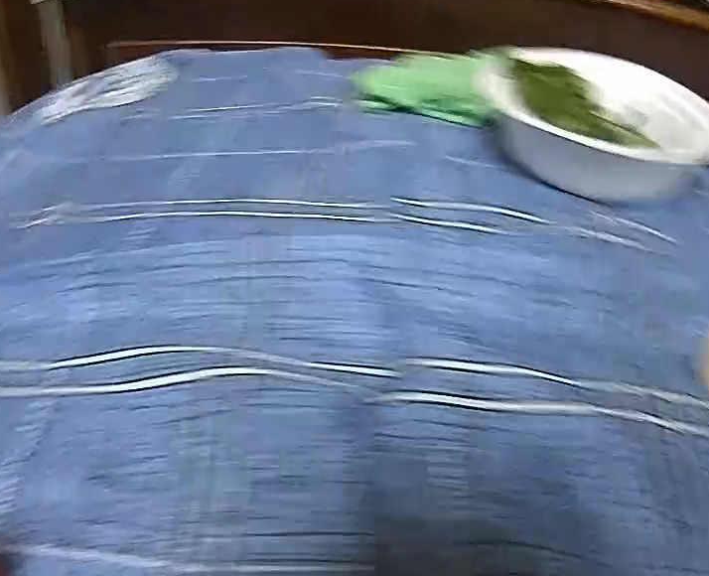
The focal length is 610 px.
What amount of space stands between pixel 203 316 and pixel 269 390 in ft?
0.165

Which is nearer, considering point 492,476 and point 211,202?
point 492,476

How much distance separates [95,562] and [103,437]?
4.8cm

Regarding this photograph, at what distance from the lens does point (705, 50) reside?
0.569 metres

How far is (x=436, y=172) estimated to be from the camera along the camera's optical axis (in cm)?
33.2

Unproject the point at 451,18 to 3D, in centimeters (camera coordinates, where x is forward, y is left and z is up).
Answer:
(65.7, -10.2, 31.8)

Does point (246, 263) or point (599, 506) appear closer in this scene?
point (599, 506)

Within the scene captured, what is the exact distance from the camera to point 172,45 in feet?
2.788

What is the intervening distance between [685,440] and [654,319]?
2.24 inches

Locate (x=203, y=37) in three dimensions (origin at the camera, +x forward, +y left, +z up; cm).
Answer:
(81.4, 21.5, 37.0)

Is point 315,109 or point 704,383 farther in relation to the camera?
point 315,109

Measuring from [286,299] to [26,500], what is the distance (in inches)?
4.61

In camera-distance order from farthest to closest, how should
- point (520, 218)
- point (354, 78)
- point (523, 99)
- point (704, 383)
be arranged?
point (354, 78)
point (523, 99)
point (520, 218)
point (704, 383)

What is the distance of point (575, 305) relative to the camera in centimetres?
22.3

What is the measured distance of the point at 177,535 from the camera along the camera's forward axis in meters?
0.154

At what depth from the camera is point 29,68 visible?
1116 mm

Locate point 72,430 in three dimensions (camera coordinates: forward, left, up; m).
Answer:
(0.189, 0.096, -0.043)

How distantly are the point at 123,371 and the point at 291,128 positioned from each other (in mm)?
231

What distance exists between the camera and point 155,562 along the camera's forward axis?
0.484ft

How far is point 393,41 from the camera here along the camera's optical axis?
699 mm

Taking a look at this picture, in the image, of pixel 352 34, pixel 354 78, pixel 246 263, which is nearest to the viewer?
pixel 246 263

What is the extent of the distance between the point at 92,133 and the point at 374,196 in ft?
0.772

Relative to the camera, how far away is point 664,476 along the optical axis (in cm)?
16.6
